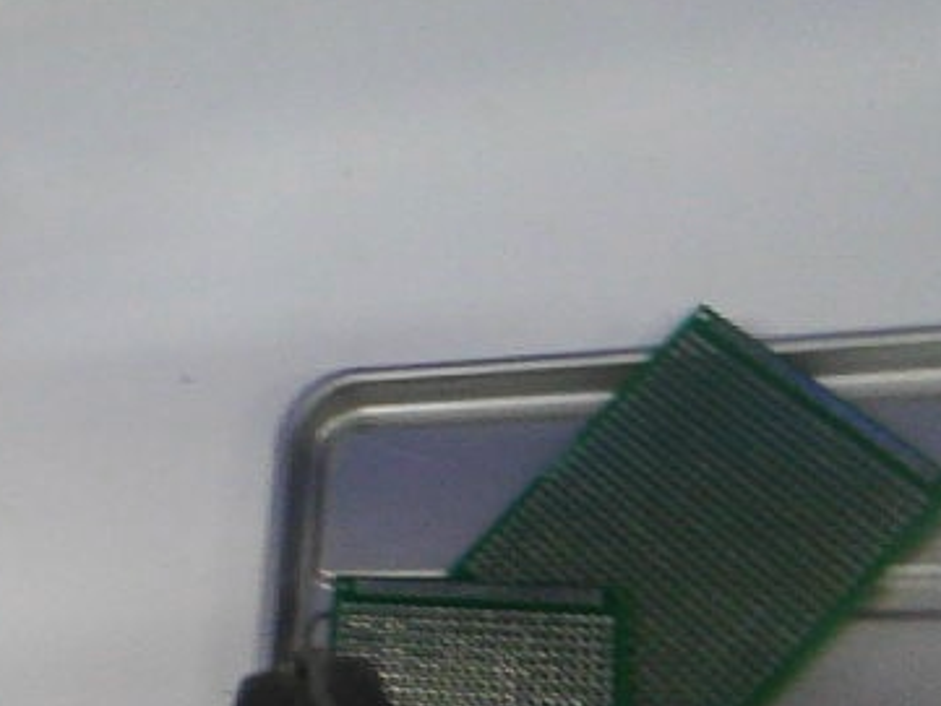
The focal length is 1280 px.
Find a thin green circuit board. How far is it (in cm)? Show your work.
Position in the image: (725, 493)
Edge pixels: (584, 427), (819, 645)
Apparent span = sqrt((819 - 584)^2 + (645 - 427)^2) = 321 px
Real span: about 6.2 cm
Distance from the camera = focal length * real span / apparent span = 1280 * 6.2 / 321 = 24.7 cm
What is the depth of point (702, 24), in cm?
32.1
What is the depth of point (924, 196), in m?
0.281
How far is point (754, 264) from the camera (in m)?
0.287
